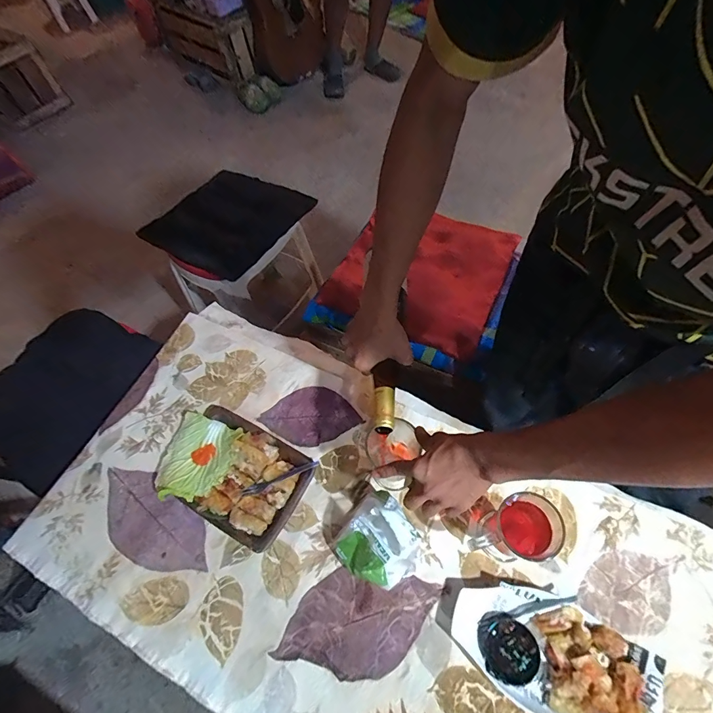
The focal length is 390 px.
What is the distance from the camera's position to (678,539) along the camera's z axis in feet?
1.84

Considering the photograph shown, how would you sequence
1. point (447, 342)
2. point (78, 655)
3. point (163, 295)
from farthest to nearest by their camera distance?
point (163, 295), point (78, 655), point (447, 342)

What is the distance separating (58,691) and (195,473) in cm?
84.1

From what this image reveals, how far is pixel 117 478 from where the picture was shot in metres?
0.65

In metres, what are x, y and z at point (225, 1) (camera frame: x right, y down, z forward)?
(-0.716, -1.940, 2.118)

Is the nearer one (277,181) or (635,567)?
(635,567)

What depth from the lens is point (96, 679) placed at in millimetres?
919

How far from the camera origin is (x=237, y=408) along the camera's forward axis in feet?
2.31

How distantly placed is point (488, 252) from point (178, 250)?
30.73 inches

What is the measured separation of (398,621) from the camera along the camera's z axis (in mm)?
531

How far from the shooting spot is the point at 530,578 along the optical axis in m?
0.55

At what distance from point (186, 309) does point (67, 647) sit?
3.382 feet

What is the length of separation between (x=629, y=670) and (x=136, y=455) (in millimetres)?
758

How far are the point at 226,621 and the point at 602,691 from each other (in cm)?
47.5

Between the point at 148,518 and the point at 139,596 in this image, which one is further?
the point at 148,518

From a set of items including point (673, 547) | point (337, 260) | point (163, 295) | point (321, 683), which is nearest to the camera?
point (321, 683)

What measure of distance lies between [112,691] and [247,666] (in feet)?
2.28

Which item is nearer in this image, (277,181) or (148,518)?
(148,518)

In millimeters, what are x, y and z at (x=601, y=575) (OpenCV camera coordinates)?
(343, 307, 543)

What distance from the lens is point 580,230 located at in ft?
1.23

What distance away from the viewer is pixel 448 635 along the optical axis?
20.34 inches

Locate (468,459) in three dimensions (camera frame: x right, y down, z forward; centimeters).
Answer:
(11.9, 10.9, 41.0)

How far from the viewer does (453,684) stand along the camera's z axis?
494mm
